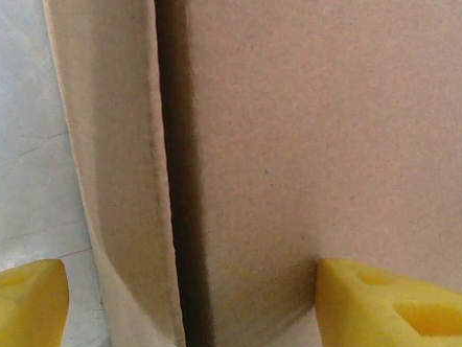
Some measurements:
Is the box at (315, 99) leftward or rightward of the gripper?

Right

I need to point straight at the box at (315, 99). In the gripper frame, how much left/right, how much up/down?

Right 2.7 cm, up 3.9 cm

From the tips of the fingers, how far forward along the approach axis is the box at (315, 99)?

Approx. 1.3 cm

